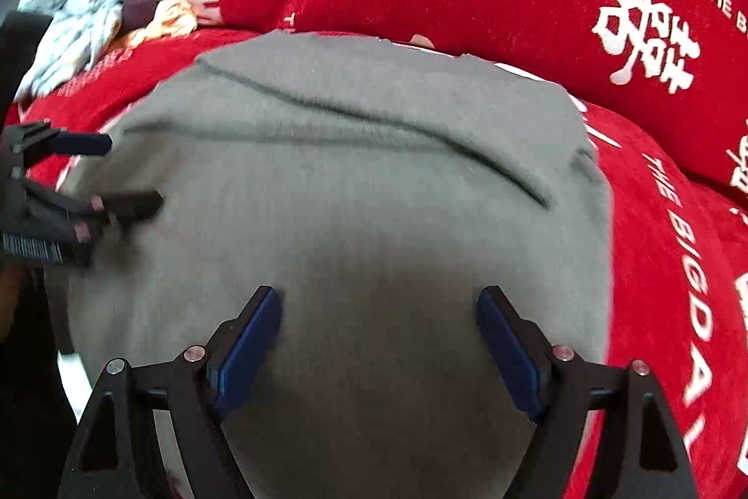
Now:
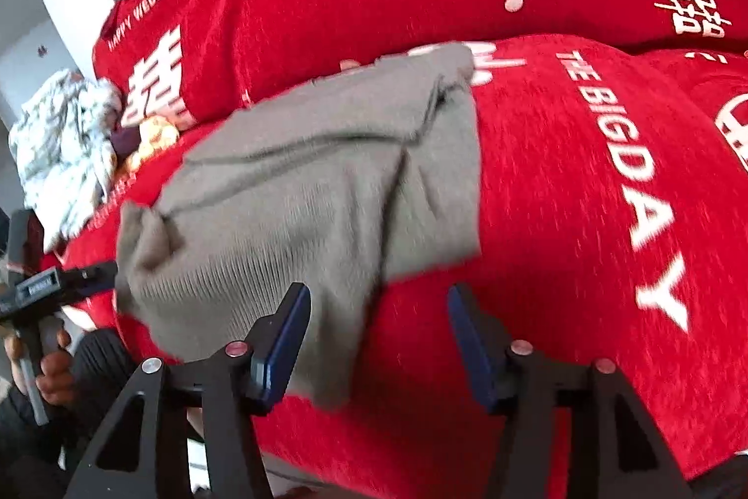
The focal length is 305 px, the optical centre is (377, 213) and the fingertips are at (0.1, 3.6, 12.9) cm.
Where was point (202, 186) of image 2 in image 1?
[214, 105]
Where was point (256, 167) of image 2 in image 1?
[310, 120]
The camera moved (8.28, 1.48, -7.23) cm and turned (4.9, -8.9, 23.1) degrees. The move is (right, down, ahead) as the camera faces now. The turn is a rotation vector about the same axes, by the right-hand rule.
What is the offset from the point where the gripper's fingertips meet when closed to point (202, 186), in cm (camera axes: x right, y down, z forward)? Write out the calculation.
Same point in image 1: (214, 105)
Lens distortion: too large to triangulate
Estimated depth ≈ 29.2 cm
Right of the camera ≈ -19.1 cm
Down from the camera ≈ -2.9 cm
From the fingertips = (right, down, depth) - fingertips = (-19.1, -2.9, 29.2) - (0.1, 3.6, 12.9) = (-19.2, -6.5, 16.3) cm
Between the fingers? no
